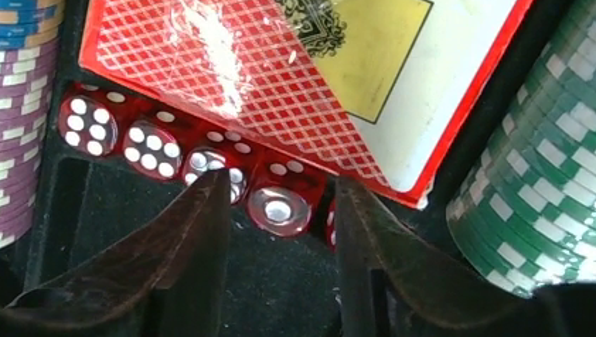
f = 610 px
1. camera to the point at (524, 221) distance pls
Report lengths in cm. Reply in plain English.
The z-distance from the camera to the point at (524, 221) is 12.5 centimeters.
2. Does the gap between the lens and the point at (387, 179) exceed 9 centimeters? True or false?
True
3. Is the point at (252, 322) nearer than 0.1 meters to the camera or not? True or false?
False
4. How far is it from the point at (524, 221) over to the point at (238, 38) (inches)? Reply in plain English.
The distance separating the point at (524, 221) and the point at (238, 38) is roughly 2.8 inches.
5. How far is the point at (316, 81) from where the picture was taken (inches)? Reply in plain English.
From the lens, the point at (316, 81) is about 5.4 inches away.
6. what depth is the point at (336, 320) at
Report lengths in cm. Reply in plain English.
The point at (336, 320) has a depth from the camera of 19.9 centimeters.
